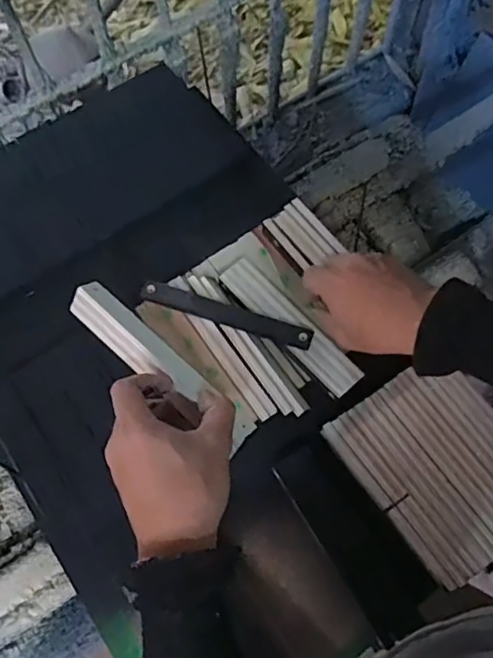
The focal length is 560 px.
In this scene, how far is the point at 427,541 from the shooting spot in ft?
1.513

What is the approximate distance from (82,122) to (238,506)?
1.546 ft

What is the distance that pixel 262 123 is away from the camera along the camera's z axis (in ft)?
4.254

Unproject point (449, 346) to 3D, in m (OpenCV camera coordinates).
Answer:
(0.151, 0.014, 0.411)

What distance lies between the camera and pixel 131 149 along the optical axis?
660mm

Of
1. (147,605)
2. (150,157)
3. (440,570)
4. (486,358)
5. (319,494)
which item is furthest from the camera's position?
(150,157)

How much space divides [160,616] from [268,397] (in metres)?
0.243

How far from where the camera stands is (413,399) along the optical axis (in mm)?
516

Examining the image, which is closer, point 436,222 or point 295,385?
point 295,385

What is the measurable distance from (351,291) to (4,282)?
0.365 metres

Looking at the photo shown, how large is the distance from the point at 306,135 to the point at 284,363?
909 mm

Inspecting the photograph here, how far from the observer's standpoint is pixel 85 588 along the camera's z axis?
465 millimetres

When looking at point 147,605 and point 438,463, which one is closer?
point 147,605

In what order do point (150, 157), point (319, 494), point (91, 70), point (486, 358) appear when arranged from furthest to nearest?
point (91, 70) → point (150, 157) → point (319, 494) → point (486, 358)

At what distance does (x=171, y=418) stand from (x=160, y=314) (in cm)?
18.9

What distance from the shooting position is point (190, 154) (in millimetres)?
643

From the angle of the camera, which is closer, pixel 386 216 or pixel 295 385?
pixel 295 385

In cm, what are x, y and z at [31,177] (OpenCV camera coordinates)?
(-23.9, -16.7, 64.9)

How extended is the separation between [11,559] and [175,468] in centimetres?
35.9

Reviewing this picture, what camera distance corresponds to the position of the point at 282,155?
1309 millimetres

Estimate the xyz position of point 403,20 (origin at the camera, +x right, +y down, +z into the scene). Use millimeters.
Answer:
(359, -696, 1320)

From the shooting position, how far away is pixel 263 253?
60.8 cm

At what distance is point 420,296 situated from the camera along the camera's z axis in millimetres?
419
